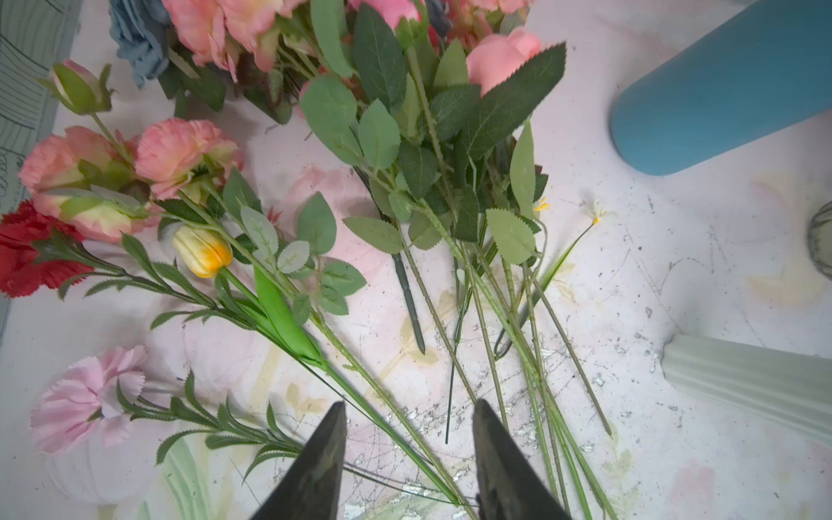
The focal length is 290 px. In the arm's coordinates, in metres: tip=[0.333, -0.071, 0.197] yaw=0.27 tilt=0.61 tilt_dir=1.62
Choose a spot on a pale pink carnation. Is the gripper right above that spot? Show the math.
Pale pink carnation: pixel (174, 143)
Spot straight below the gripper: (382, 336)
Offset right in the picture: about -0.147 m
Offset up in the picture: about 0.135 m
Picture right, in the arm's axes = (cos(yaw), sin(yaw)) = (cos(0.27), sin(0.27)) = (0.964, 0.267)
Picture up, in the arm's axes = (-sin(yaw), cos(yaw)) = (-0.267, 0.964)
Move = offset right * picture right + offset up * picture up = -0.147 * (0.964, 0.267) + 0.135 * (-0.267, 0.964) = (-0.178, 0.091) m
New position = tip + move = (0.333, -0.071) + (-0.178, 0.091) = (0.155, 0.020) m
Distance to move = sqrt((-0.178)^2 + 0.091^2) = 0.200 m
Lined up (within 0.02 m)? 0.200 >= 0.02, so no
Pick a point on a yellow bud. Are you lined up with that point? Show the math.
Yellow bud: pixel (203, 250)
Spot straight below the gripper: (382, 336)
Offset right in the picture: about -0.141 m
Offset up in the picture: about 0.070 m
Picture right, in the arm's axes = (cos(yaw), sin(yaw)) = (cos(0.27), sin(0.27)) = (0.964, 0.267)
Picture up, in the arm's axes = (-sin(yaw), cos(yaw)) = (-0.267, 0.964)
Move = offset right * picture right + offset up * picture up = -0.141 * (0.964, 0.267) + 0.070 * (-0.267, 0.964) = (-0.155, 0.030) m
New position = tip + move = (0.333, -0.071) + (-0.155, 0.030) = (0.178, -0.041) m
Distance to move = sqrt((-0.155)^2 + 0.030^2) = 0.158 m
Lined up (within 0.02 m)? 0.158 >= 0.02, so no
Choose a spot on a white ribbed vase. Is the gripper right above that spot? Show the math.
White ribbed vase: pixel (726, 376)
Spot straight below the gripper: (382, 336)
Offset right in the picture: about 0.293 m
Offset up in the picture: about -0.032 m
Picture right, in the arm's axes = (cos(yaw), sin(yaw)) = (cos(0.27), sin(0.27)) = (0.964, 0.267)
Picture up, in the arm's axes = (-sin(yaw), cos(yaw)) = (-0.267, 0.964)
Move = offset right * picture right + offset up * picture up = 0.293 * (0.964, 0.267) + (-0.032) * (-0.267, 0.964) = (0.291, 0.047) m
New position = tip + move = (0.333, -0.071) + (0.291, 0.047) = (0.624, -0.024) m
Distance to move = sqrt(0.291^2 + 0.047^2) = 0.295 m
Lined up (within 0.02 m)? 0.295 >= 0.02, so no
